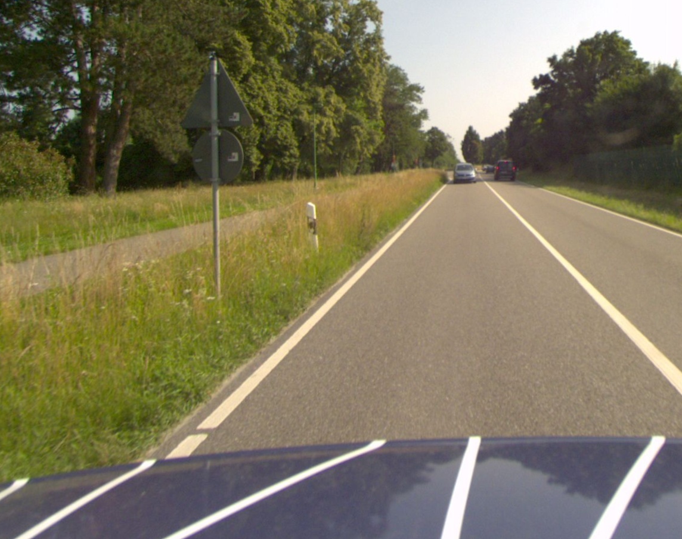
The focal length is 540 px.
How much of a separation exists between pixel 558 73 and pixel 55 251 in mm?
47915

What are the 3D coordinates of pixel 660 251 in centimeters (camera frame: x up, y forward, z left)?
(22, 942, -609)

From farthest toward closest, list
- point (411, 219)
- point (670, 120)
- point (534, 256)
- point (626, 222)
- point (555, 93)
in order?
point (555, 93), point (670, 120), point (411, 219), point (626, 222), point (534, 256)

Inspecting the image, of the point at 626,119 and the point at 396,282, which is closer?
the point at 396,282

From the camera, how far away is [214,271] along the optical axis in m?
6.34

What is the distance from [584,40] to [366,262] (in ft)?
156

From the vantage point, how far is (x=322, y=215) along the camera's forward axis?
987 cm

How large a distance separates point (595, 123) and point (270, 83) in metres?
24.9

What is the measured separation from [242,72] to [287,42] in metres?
5.01

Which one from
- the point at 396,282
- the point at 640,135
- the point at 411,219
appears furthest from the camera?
the point at 640,135

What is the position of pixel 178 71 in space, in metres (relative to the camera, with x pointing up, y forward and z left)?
(8.04, 23.08, 6.31)

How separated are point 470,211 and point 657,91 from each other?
23.7 m

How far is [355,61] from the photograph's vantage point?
44.7 meters

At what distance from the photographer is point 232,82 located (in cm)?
3742

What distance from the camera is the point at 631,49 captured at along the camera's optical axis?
143 ft

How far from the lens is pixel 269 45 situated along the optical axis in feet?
137

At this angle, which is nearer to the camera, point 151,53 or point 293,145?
point 151,53

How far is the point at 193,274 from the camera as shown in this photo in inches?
276

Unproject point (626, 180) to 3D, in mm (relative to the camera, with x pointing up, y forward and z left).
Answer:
(3860, 22996, -13320)

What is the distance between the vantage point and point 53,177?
21.4m

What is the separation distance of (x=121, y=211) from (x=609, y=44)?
4586cm

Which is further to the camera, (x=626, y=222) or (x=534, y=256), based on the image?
(x=626, y=222)

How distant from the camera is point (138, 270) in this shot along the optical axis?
5518 millimetres
